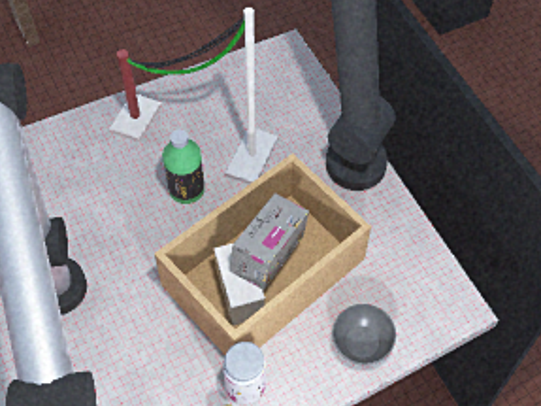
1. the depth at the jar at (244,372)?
1.32m.
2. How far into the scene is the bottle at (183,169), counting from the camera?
1.51m.
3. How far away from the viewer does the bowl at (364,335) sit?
1.47m.
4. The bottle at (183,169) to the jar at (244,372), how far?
0.38m.
